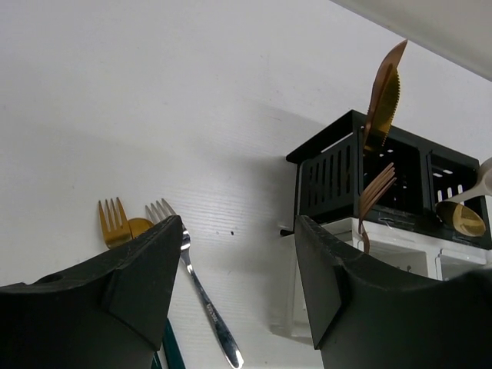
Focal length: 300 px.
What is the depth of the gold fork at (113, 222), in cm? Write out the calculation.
Real size ≈ 2.3 cm
Edges: (101, 225), (126, 219)
Size in pixels = √((126 − 101)² + (225 − 219)²) = 26 px
Depth = focal length × real size ÷ size in pixels = 300 × 2.3 ÷ 26 = 26.5 cm
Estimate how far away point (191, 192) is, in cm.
33.5
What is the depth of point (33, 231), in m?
0.268
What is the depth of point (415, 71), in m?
0.575
